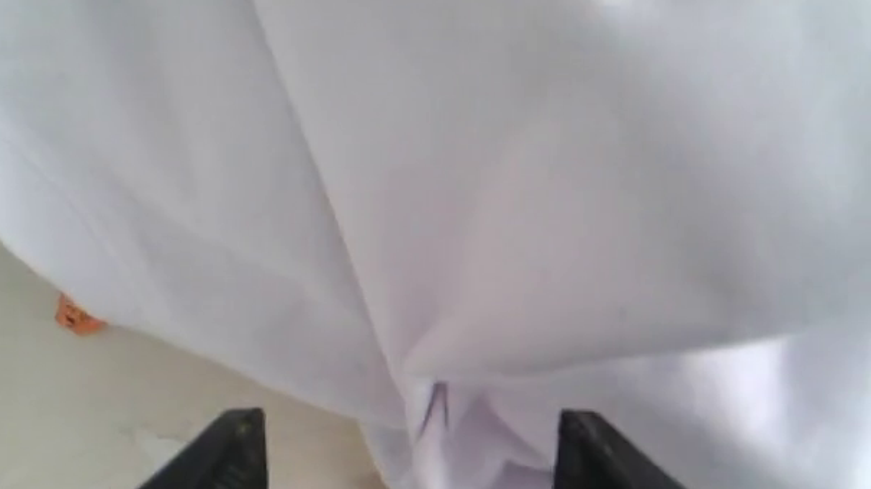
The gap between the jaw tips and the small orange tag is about 172 millimetres.
